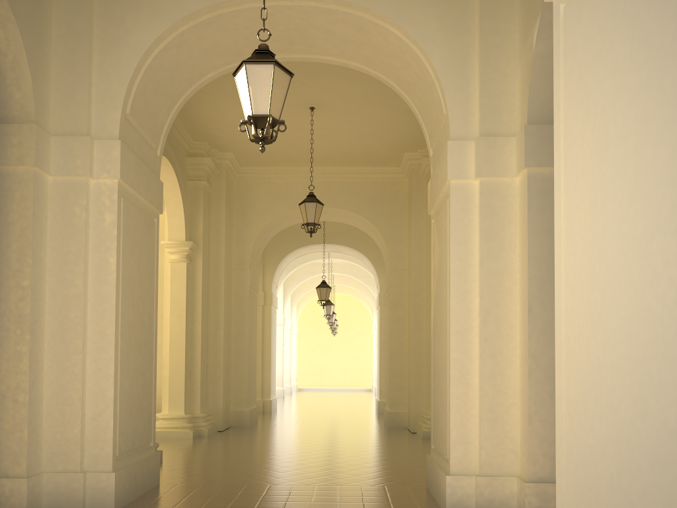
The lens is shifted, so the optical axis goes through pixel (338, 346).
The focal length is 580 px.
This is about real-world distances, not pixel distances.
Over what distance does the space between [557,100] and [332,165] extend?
39.4ft

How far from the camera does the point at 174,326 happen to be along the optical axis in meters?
12.6

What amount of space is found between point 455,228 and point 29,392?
4726 mm

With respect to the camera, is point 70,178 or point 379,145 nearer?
point 70,178

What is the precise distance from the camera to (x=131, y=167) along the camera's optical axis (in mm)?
6598

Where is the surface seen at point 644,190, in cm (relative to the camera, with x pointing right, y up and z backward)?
(114, 58, -217)

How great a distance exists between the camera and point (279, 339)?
28.3 meters

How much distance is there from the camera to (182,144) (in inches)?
496

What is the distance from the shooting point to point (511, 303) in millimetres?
6086

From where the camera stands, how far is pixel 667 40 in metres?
2.02

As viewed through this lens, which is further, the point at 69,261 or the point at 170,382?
the point at 170,382

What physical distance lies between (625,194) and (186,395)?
11.5 m

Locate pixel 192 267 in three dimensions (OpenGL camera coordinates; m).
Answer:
(-3.30, 1.77, -13.03)

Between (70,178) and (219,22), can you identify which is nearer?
(70,178)

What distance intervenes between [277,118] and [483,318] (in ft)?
9.54

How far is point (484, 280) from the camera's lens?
6101mm

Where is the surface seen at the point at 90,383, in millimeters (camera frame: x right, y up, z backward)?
(-2666, -403, -6218)

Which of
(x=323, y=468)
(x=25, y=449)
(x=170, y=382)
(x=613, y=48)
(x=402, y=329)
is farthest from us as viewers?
(x=402, y=329)

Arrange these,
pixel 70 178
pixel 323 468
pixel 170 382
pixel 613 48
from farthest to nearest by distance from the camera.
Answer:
1. pixel 170 382
2. pixel 323 468
3. pixel 70 178
4. pixel 613 48

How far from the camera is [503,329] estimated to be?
608cm

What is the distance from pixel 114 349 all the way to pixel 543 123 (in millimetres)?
5038

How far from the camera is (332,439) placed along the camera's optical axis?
12.3 meters

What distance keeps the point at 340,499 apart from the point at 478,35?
213 inches
